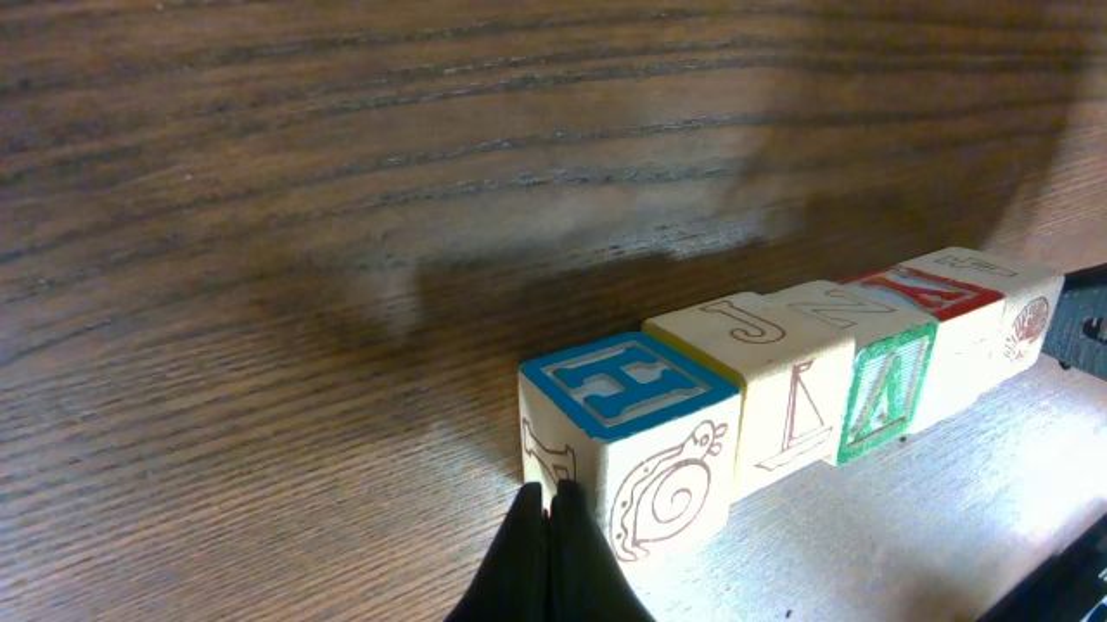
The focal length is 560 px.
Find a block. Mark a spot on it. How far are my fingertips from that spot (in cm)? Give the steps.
Where the fingertips would meet: pixel (549, 510), depth ≈ 9.5 cm
Block: pixel (779, 353), depth ≈ 10.5 cm
Forward = object depth − fingertip depth = 10.5 − 9.5 = 1.0 cm
Right of the fingertips ≈ 4.3 cm
Down from the fingertips ≈ -2.6 cm
Total distance = √(forward² + right² + down²) = √(1.0² + 4.3² + (-2.6)²) = 5.1 cm
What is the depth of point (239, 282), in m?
0.081
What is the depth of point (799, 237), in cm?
13.9
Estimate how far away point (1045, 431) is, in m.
0.287
